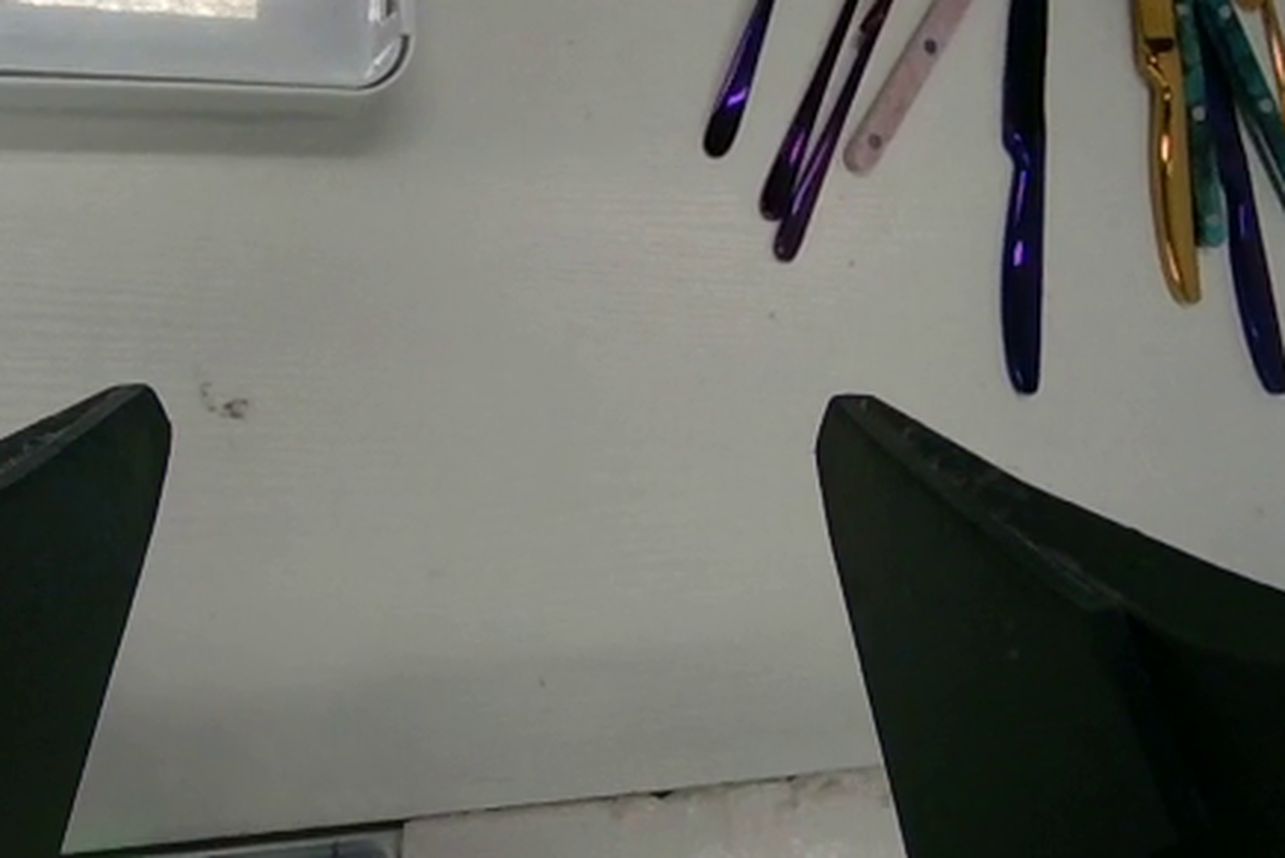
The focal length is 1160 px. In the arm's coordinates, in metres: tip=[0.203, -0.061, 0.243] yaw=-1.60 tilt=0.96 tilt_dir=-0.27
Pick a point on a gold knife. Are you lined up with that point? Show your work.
Gold knife: pixel (1156, 45)
Going straight down, the gripper lands at: (281, 360)
Gap right in the picture ≈ 0.355 m
Gap up in the picture ≈ 0.131 m
Picture right, in the arm's axes = (cos(yaw), sin(yaw)) = (cos(-1.60), sin(-1.60)) = (-0.029, -1.000)
Picture up, in the arm's axes = (-sin(yaw), cos(yaw)) = (1.000, -0.029)
Move = gap right × picture right + gap up × picture up = 0.355 × (-0.029, -1.000) + 0.131 × (1.000, -0.029) = (0.121, -0.359) m
Target = tip + move = (0.203, -0.061) + (0.121, -0.359) = (0.324, -0.420) m
Distance to move = √(0.121² + (-0.359)²) = 0.379 m
Lined up (within 0.02 m)? 0.379 ≥ 0.02, so no
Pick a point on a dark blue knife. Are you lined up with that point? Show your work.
Dark blue knife: pixel (1027, 51)
Going straight down, the gripper lands at: (281, 360)
Gap right in the picture ≈ 0.292 m
Gap up in the picture ≈ 0.124 m
Picture right, in the arm's axes = (cos(yaw), sin(yaw)) = (cos(-1.60), sin(-1.60)) = (-0.029, -1.000)
Picture up, in the arm's axes = (-sin(yaw), cos(yaw)) = (1.000, -0.029)
Move = gap right × picture right + gap up × picture up = 0.292 × (-0.029, -1.000) + 0.124 × (1.000, -0.029) = (0.116, -0.296) m
Target = tip + move = (0.203, -0.061) + (0.116, -0.296) = (0.319, -0.357) m
Distance to move = √(0.116² + (-0.296)²) = 0.318 m
Lined up (within 0.02 m)? 0.318 ≥ 0.02, so no
